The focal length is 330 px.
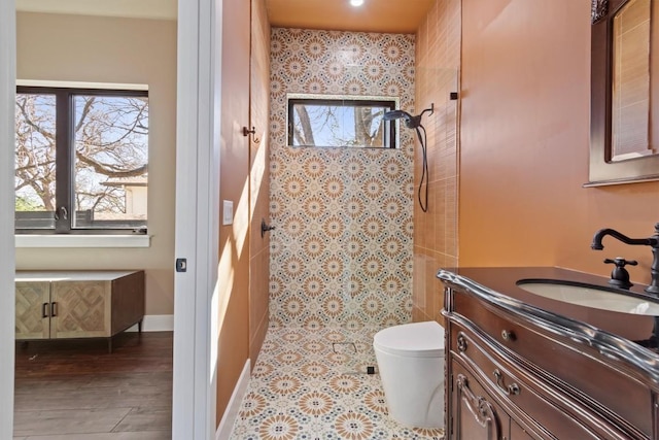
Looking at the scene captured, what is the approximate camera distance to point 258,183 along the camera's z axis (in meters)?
2.38

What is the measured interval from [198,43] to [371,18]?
1.96 m

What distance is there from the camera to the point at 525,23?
1396 millimetres

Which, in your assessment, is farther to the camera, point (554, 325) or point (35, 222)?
point (35, 222)

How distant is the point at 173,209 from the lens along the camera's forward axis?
2.81 meters

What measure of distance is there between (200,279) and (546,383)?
1.09 meters

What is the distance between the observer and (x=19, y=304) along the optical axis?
2.29 metres

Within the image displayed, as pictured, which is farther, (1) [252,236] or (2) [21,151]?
(2) [21,151]

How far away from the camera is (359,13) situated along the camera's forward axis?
2.63m

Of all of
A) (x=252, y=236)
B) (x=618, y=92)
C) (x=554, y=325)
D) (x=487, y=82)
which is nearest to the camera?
(x=554, y=325)

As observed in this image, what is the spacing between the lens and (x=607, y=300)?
870 mm

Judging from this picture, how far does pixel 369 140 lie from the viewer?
2922mm

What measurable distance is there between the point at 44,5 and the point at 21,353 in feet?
8.90

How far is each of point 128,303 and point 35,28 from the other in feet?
7.89

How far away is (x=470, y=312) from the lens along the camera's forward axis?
0.92 meters

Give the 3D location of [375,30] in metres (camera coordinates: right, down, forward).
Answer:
(0.40, -1.67, 2.87)

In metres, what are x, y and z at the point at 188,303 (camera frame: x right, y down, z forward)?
(-0.53, 0.31, 1.22)

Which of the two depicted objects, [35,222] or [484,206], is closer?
[484,206]

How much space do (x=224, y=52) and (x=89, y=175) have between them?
221 cm

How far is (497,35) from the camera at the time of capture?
63.6 inches

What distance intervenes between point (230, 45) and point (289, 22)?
1495mm

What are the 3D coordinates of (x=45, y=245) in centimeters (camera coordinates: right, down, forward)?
(-237, 21, 273)

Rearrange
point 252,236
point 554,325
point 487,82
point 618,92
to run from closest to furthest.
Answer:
point 554,325 → point 618,92 → point 487,82 → point 252,236
